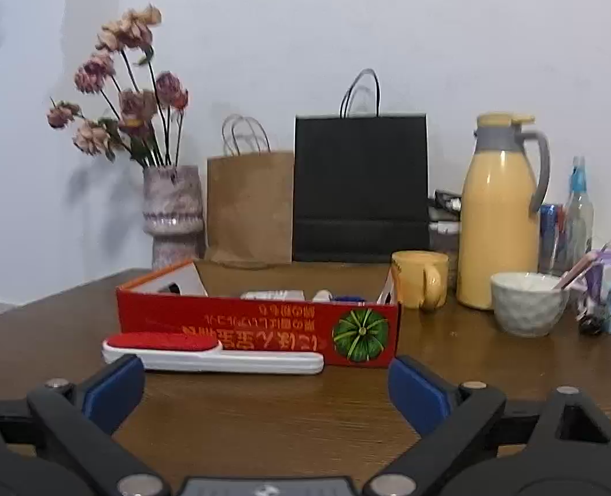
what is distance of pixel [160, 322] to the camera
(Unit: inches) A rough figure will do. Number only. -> 18
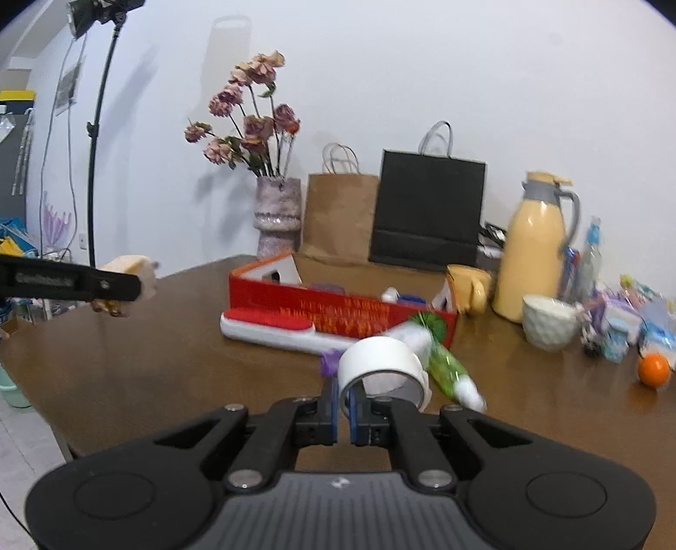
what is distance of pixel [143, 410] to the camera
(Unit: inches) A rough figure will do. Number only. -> 10
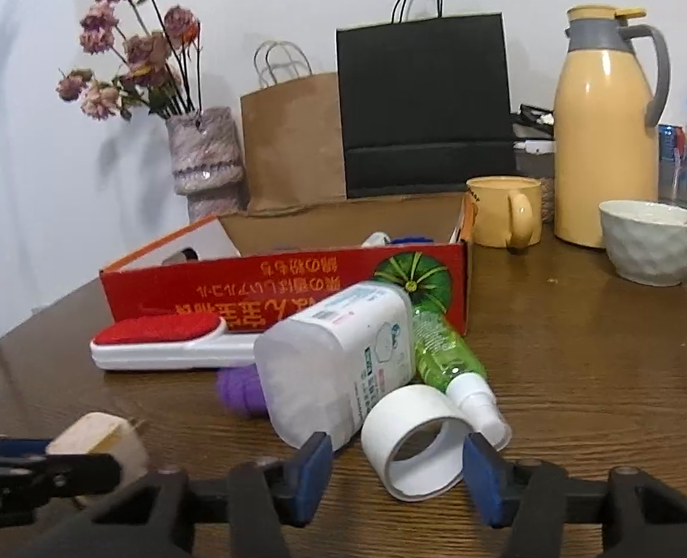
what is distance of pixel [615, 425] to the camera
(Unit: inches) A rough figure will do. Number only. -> 7
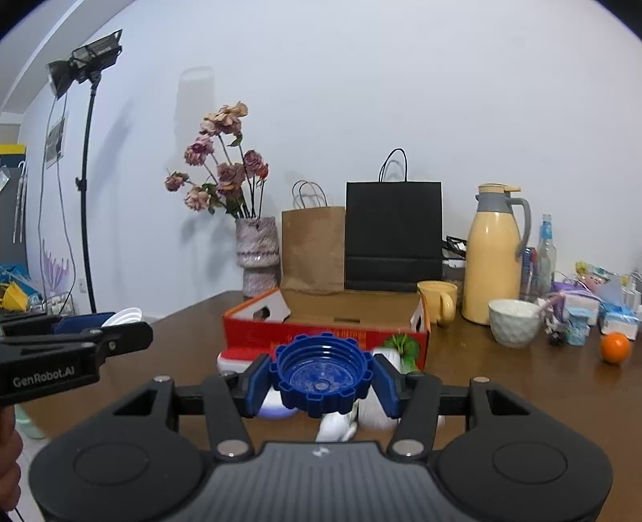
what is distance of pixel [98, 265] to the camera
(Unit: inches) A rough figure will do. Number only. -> 50
